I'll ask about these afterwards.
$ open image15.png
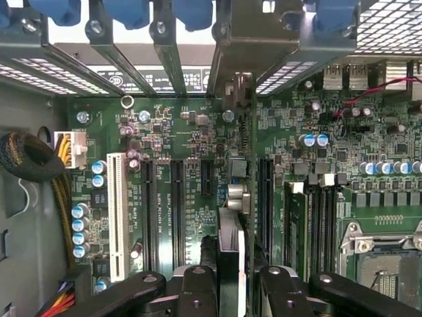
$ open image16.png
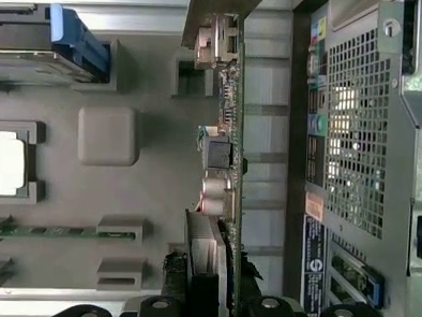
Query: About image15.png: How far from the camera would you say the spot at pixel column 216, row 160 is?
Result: 8.0 in
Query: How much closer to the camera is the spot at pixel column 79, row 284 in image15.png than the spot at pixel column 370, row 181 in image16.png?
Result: 1.9 in
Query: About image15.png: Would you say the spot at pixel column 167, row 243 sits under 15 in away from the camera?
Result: yes
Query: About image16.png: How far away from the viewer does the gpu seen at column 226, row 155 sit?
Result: 5.8 in
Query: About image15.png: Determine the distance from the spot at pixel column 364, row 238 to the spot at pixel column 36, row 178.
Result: 8.5 in
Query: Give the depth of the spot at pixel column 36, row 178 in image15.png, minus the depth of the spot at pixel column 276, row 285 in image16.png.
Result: -8.6 in
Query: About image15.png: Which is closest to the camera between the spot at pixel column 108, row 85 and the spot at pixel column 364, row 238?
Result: the spot at pixel column 108, row 85
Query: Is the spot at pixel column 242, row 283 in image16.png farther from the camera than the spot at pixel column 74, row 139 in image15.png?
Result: no
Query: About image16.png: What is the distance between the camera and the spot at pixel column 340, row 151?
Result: 10.9 in
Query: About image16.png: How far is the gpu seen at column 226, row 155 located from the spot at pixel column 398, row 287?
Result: 4.6 in
